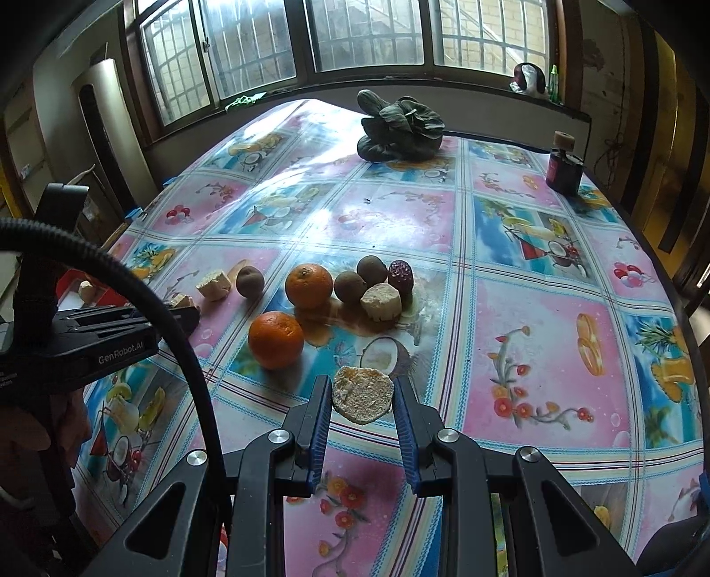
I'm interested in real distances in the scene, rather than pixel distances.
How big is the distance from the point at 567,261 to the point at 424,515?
24.2 centimetres

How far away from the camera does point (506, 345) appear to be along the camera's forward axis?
0.158 meters

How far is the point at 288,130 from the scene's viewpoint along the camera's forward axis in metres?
0.420

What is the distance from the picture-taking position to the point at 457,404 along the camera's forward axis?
0.139 meters

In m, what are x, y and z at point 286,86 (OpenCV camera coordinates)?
(-0.372, -1.210, 1.033)

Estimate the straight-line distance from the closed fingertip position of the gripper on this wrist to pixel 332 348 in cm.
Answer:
5.0

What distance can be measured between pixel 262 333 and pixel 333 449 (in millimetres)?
76

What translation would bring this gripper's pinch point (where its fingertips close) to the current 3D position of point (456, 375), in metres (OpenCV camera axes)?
(0.057, -0.001, 0.021)

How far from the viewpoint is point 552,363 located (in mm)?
143

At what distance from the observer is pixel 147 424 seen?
14.3cm

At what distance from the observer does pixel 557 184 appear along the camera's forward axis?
288mm

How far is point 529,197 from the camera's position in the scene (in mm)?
280

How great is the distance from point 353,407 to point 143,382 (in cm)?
18.1

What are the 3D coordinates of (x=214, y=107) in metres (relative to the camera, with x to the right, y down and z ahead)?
(-0.878, -1.281, 1.145)

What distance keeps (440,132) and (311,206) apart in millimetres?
264

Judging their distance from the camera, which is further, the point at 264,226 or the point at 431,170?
the point at 431,170

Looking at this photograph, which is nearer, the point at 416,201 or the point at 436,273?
the point at 436,273

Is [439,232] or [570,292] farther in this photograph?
[439,232]

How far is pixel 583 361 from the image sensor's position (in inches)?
5.47

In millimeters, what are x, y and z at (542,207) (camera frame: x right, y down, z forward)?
(231, -136, 265)

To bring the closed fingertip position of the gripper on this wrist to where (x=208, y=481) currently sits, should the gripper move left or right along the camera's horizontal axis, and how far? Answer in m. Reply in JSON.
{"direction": "left", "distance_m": 0.040}

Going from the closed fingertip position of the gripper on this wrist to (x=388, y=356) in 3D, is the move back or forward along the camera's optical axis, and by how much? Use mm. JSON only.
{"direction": "forward", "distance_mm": 36}

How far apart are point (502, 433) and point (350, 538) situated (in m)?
0.096

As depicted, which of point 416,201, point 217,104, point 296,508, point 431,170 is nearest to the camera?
point 296,508

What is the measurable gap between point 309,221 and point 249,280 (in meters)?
0.110

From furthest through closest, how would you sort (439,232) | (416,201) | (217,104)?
(217,104), (416,201), (439,232)

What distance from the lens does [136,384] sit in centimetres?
16.5
